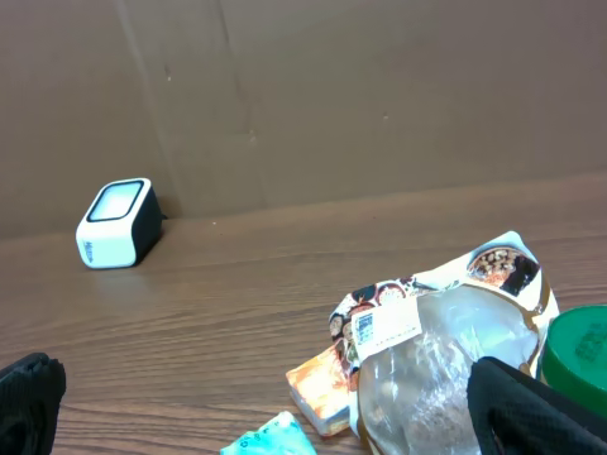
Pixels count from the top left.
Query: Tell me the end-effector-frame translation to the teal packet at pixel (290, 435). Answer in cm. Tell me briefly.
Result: Move 1 centimeter right, 15 centimeters down and 10 centimeters forward.
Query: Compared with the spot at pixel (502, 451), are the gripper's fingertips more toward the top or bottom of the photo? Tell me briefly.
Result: The gripper's fingertips are closer to the top edge than the spot at pixel (502, 451).
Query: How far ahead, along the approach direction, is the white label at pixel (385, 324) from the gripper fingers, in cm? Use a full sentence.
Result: In the pointing direction, the distance still to close between the jaws and the white label at pixel (385, 324) is 14 centimeters.
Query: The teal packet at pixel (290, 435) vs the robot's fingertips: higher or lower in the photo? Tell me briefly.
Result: The teal packet at pixel (290, 435) is lower in the photo.
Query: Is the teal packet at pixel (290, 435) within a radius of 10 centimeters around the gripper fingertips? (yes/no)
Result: no
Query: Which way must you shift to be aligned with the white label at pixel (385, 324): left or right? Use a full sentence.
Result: Relative to the end effector, the white label at pixel (385, 324) falls on the right.
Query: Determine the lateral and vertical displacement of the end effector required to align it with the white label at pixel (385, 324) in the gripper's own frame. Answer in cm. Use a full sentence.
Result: It's 7 centimeters right and 10 centimeters down in the gripper's frame.
